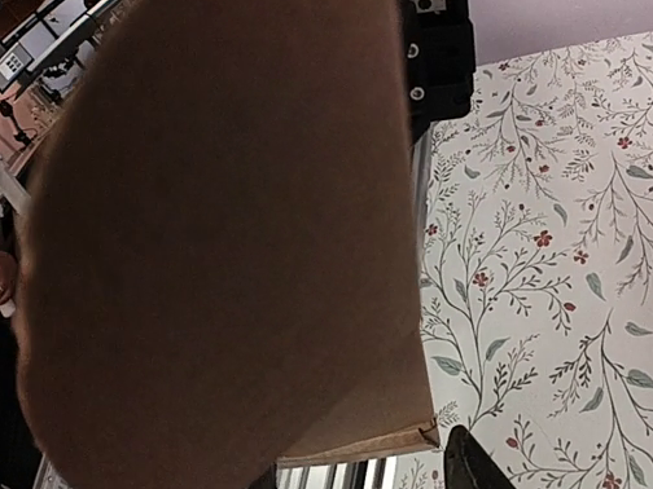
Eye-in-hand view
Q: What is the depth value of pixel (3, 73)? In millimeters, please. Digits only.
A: 2572
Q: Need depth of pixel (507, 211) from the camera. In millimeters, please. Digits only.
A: 453
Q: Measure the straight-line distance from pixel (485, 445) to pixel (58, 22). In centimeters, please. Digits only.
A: 450
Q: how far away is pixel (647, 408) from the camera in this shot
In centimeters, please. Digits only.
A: 27
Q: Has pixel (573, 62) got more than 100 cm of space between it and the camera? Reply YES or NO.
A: NO
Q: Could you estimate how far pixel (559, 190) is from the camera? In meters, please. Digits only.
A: 0.43
